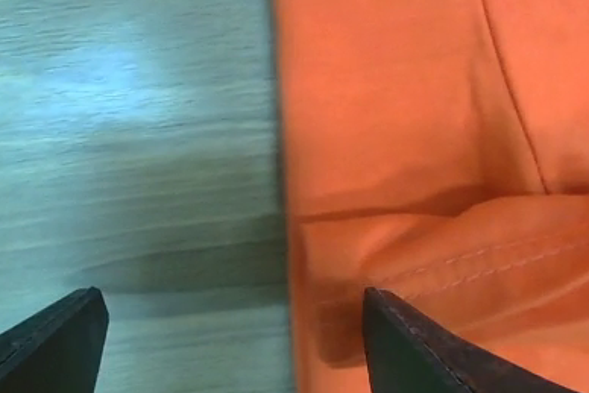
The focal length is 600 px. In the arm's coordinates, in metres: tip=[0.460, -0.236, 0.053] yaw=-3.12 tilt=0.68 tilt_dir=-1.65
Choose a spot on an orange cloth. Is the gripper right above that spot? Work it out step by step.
Orange cloth: at (506, 38)
Going straight down, the gripper lands at: (228, 269)
Error right in the picture ≈ 0.077 m
Error up in the picture ≈ 0.066 m
Picture right, in the arm's axes = (cos(yaw), sin(yaw)) = (cos(-3.12), sin(-3.12)) = (-1.000, -0.022)
Picture up, in the arm's axes = (-sin(yaw), cos(yaw)) = (0.022, -1.000)
Move = error right * picture right + error up * picture up = 0.077 * (-1.000, -0.022) + 0.066 * (0.022, -1.000) = (-0.076, -0.068) m
Goal = tip + move = (0.460, -0.236) + (-0.076, -0.068) = (0.384, -0.304) m
Distance to move = sqrt((-0.076)^2 + (-0.068)^2) = 0.102 m
Lined up (within 0.02 m)? 0.102 >= 0.02, so no
